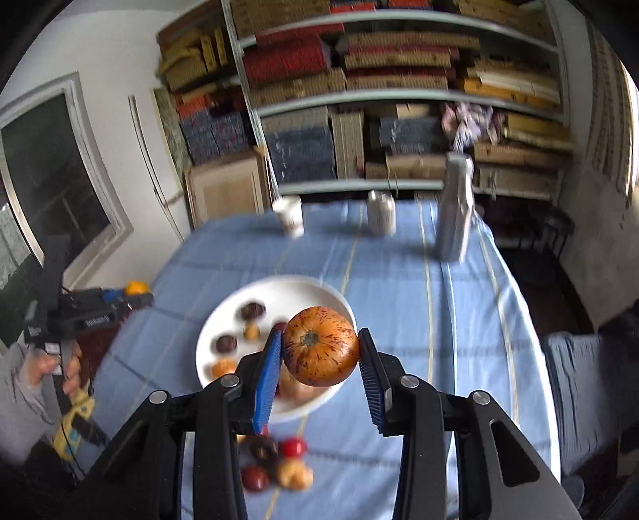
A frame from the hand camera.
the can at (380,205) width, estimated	2.5 inches.
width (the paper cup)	2.4 inches.
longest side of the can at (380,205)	3.9 inches.
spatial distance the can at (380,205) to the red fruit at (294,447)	18.4 inches.
